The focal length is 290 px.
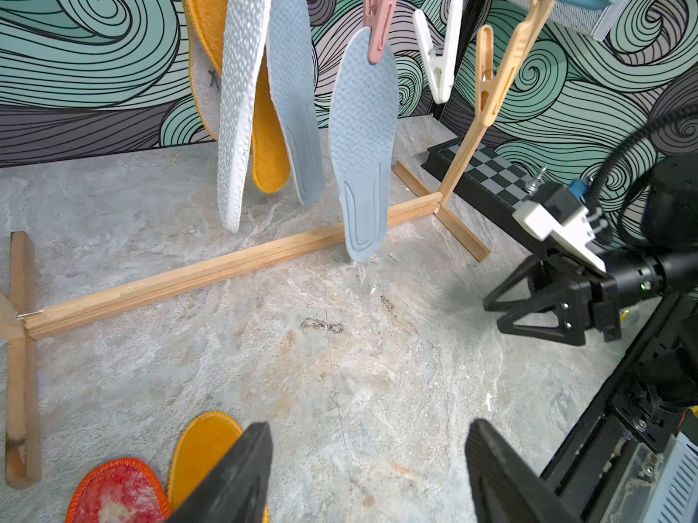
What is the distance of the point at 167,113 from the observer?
0.560m

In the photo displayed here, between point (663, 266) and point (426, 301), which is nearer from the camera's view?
point (663, 266)

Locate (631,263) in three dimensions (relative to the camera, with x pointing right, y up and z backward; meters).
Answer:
(0.285, -0.002, -0.276)

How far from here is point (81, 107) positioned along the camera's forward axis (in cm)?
49.4

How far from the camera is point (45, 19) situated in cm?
41.9

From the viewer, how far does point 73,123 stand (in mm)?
500

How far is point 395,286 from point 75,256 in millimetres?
420

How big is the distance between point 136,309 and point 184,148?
32.4 centimetres

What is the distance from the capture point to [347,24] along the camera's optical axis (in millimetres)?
639

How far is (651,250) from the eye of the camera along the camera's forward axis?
0.277 metres

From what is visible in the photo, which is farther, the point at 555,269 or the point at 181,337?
the point at 181,337

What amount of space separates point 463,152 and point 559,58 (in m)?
0.406

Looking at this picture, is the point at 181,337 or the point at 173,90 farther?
the point at 173,90

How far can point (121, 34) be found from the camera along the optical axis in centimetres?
46.5

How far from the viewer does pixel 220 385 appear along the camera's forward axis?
1.059 ft

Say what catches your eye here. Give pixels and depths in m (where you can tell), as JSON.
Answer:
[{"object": "orange clip", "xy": [493, 76]}, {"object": "white dotted insole", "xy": [236, 113]}, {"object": "pink clip", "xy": [377, 32], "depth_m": 0.234}, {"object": "white clip", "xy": [438, 59]}, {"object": "hanging orange insole", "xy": [269, 149]}]

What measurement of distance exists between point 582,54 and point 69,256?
3.193 feet

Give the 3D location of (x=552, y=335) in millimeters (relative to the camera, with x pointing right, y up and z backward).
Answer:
(218, -74, -298)
